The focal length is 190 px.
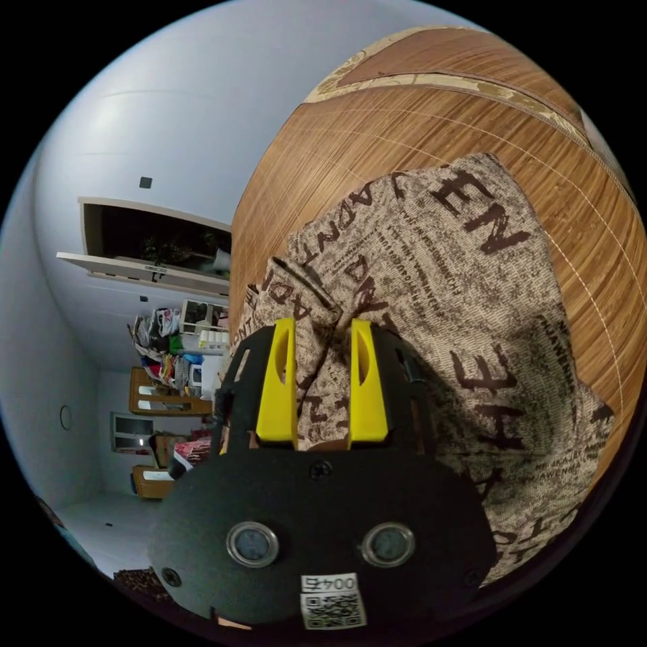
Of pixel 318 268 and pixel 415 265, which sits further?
pixel 318 268

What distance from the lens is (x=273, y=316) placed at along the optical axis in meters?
0.23

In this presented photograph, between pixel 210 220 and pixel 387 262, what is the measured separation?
70.98 inches

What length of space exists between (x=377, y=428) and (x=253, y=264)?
516mm

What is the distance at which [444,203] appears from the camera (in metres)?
0.11

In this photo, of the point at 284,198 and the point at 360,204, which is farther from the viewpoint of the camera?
the point at 284,198

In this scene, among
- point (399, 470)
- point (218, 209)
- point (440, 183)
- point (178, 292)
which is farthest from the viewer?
point (178, 292)

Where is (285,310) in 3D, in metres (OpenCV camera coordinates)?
(-0.048, -0.022, 0.222)

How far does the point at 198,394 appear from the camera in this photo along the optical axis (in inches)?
81.51

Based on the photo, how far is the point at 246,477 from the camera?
0.138 feet

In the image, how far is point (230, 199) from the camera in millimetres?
1161

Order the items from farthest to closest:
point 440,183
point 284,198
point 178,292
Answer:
1. point 178,292
2. point 284,198
3. point 440,183

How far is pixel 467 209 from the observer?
9.6 cm

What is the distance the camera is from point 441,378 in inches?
4.53

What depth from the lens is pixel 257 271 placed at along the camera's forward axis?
0.45 m

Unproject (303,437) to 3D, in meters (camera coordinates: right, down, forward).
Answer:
(-0.029, 0.144, 0.225)

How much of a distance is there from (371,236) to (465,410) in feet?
0.58

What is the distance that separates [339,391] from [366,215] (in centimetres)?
18.9

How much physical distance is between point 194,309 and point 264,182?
6.762 ft

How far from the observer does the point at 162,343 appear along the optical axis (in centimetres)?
191.9

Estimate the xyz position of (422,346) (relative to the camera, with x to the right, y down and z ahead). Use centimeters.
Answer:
(7.2, 1.3, 12.8)

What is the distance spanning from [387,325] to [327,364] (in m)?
0.08

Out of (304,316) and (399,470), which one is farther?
(304,316)
